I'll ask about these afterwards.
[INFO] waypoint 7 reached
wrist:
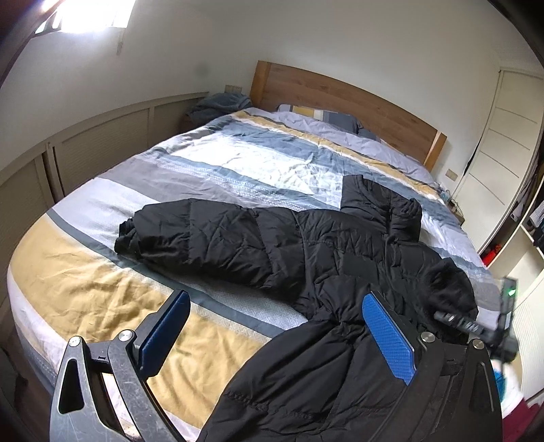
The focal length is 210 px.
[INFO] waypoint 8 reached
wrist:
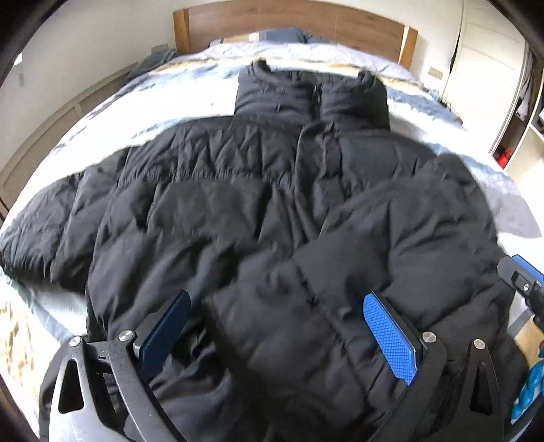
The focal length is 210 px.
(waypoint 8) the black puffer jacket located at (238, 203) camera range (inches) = 7.7
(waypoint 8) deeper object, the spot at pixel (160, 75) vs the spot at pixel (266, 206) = spot at pixel (160, 75)
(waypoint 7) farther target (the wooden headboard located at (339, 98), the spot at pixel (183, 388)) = wooden headboard located at (339, 98)
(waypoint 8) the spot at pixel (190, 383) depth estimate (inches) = 3.6
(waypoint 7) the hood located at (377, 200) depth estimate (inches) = 22.9
